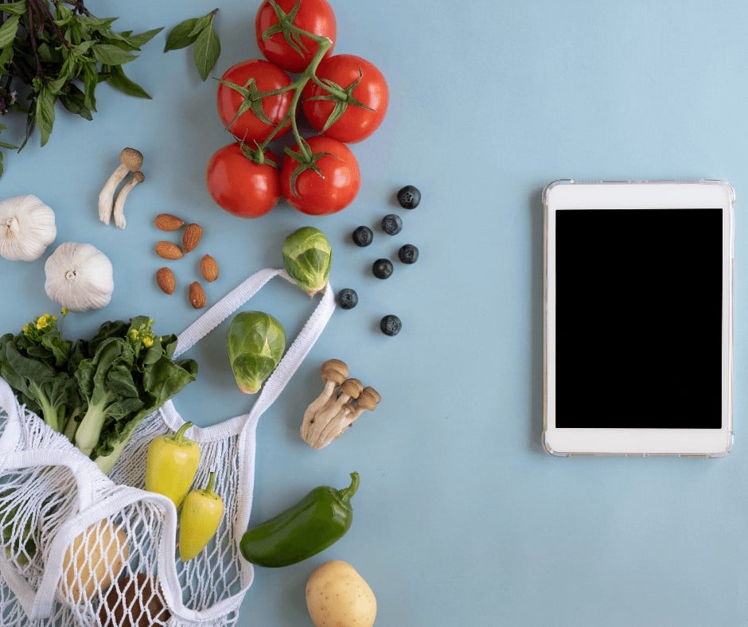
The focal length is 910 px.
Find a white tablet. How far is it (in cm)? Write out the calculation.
Position in the image: (638, 317)
Endpoints: (638, 183), (638, 453)
Apparent span = 453 - 183 = 270 px
True span ~ 20.2 cm
Depth = focal length * true span / apparent span = 910 * 20.2 / 270 = 68.1 cm
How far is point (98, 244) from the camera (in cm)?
69.7
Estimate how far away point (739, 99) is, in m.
0.69
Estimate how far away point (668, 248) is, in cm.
67.6
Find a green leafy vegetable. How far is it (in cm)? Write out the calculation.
Position in the image: (125, 384)
Endpoints: (88, 454), (152, 321)
Apparent span = sqrt((152 - 88)**2 + (454 - 321)**2) = 148 px
True span ~ 10.7 cm
Depth = focal length * true span / apparent span = 910 * 10.7 / 148 = 65.8 cm
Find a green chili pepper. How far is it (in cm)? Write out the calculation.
Position in the image: (301, 528)
Endpoints: (247, 560), (357, 488)
Apparent span = sqrt((357 - 247)**2 + (560 - 488)**2) = 131 px
True span ~ 9.6 cm
Depth = focal length * true span / apparent span = 910 * 9.6 / 131 = 66.7 cm
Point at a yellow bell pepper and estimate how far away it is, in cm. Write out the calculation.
Position in the image: (172, 465)
Endpoints: (165, 496), (185, 422)
Apparent span = sqrt((185 - 165)**2 + (496 - 422)**2) = 77 px
True span ~ 5.5 cm
Depth = focal length * true span / apparent span = 910 * 5.5 / 77 = 65.0 cm
